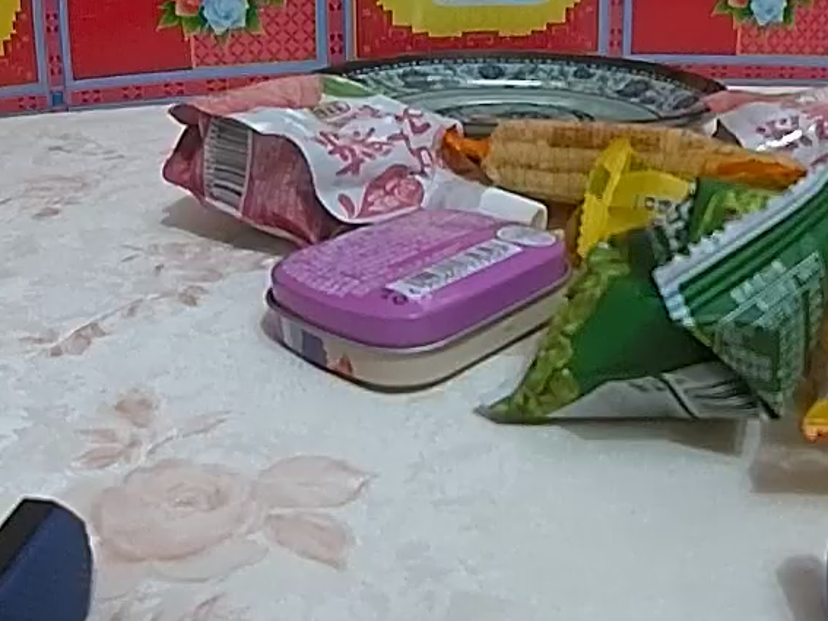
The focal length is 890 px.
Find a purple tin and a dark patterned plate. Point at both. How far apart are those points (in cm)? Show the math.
Purple tin: pixel (421, 278), depth ≈ 17.3 cm
Dark patterned plate: pixel (478, 86), depth ≈ 42.2 cm
Offset in the image plane ≈ 8.7 cm
Depth offset = 42.2 - 17.3 = 24.9 cm
Distance = sqrt(offset in the image plane^2 + depth offset^2) = sqrt(8.7^2 + 24.9^2) = 26.4 cm
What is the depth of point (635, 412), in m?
0.15
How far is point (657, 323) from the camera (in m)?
0.14
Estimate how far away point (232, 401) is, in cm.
16.3
